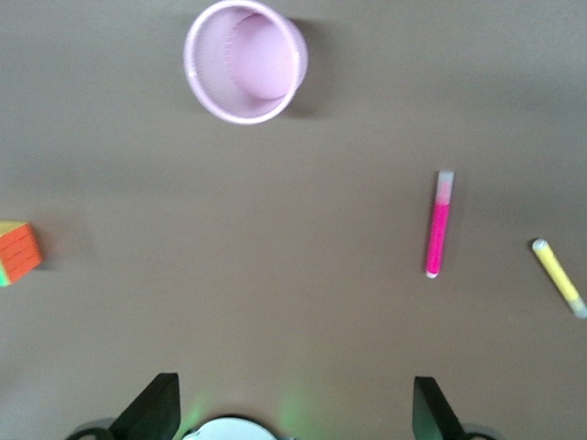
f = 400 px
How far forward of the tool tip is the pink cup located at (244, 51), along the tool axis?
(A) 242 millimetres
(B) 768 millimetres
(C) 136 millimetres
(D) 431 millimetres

A

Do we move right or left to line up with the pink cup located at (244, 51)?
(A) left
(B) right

A

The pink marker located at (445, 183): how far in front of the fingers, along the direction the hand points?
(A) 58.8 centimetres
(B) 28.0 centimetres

B

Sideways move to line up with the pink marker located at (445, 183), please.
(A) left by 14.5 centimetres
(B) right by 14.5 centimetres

B

